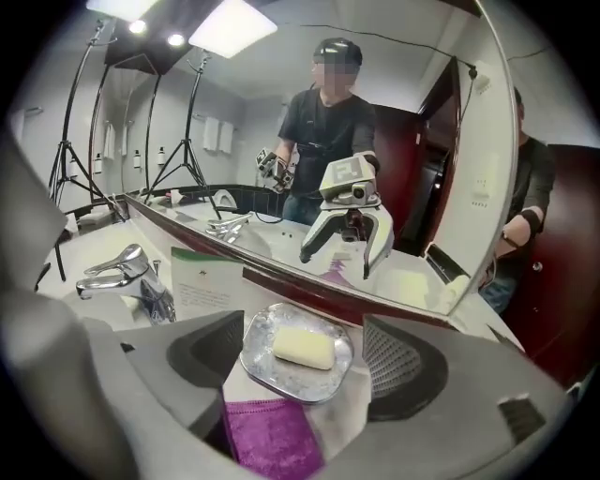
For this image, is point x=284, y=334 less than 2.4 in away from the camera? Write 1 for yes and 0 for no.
0
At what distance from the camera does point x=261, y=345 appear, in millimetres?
118
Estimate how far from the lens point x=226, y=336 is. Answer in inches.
2.5
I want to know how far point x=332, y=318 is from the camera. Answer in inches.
5.6
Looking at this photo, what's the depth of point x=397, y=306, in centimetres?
11.9
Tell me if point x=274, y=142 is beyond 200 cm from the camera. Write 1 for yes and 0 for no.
0
